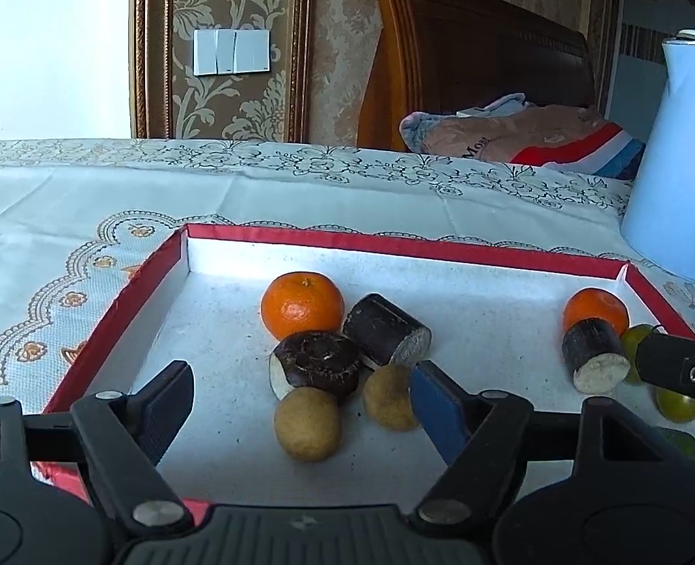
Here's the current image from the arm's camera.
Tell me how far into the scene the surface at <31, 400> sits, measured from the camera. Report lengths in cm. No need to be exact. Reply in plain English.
Somewhere near 19 cm.
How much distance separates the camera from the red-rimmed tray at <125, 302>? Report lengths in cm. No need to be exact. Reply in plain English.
I'd say 22 cm.
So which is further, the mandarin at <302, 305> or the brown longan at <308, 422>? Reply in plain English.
The mandarin is deeper.
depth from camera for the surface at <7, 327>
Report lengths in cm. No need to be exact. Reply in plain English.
About 23 cm.
